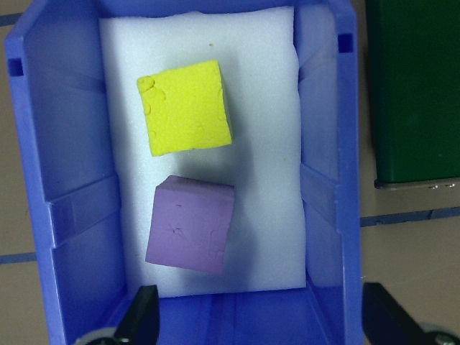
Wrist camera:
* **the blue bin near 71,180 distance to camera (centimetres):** 23
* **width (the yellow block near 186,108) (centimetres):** 6
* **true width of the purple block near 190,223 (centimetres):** 6
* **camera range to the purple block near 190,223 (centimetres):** 25
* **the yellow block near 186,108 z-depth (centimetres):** 23
